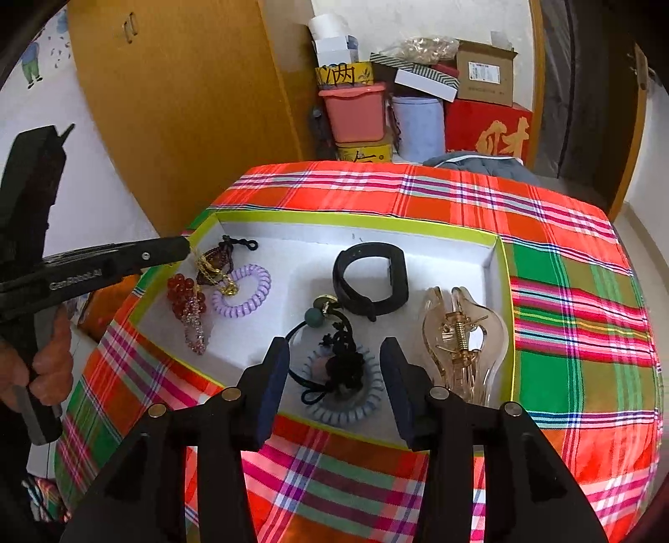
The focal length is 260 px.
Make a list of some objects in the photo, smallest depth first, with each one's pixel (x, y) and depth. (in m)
- blue spiral hair tie: [341, 408], 0.133 m
- black hair tie: [345, 367], 0.136 m
- black fitness band: [356, 303], 0.168 m
- purple spiral hair tie: [220, 303], 0.203 m
- white shallow box: [299, 251], 0.231 m
- pink plastic bucket: [355, 114], 0.726 m
- light blue bin: [420, 121], 0.743 m
- red cardboard box: [481, 127], 0.752 m

